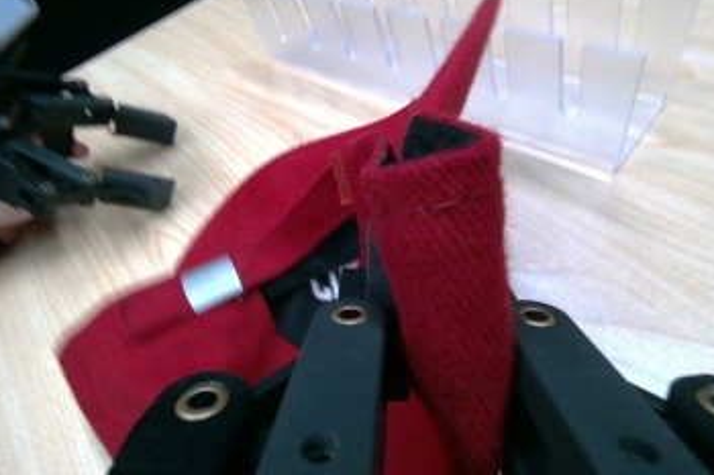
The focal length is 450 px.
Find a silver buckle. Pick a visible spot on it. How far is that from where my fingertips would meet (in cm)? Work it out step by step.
Where the fingertips would meet: pixel (415, 255), depth ≈ 11.2 cm
Silver buckle: pixel (213, 284), depth ≈ 22.4 cm
Ahead = object depth - fingertip depth = 22.4 - 11.2 = 11.2 cm
Right of the fingertips ≈ -9.3 cm
Down from the fingertips ≈ 2.1 cm
Distance = √(ahead² + right² + down²) = √(11.2² + (-9.3)² + 2.1²) = 14.7 cm
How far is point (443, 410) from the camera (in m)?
0.07
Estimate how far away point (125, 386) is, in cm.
20.3
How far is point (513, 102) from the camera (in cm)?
23.8
